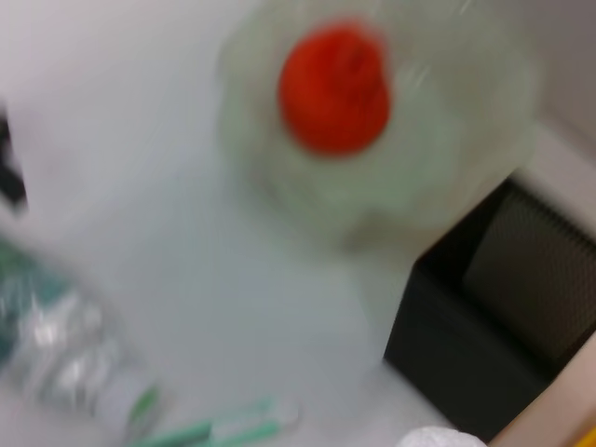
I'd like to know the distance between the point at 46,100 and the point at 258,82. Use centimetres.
17.3
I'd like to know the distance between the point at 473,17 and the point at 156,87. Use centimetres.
24.6
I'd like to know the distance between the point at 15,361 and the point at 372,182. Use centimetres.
24.6
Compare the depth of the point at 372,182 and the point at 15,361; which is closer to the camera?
point at 15,361
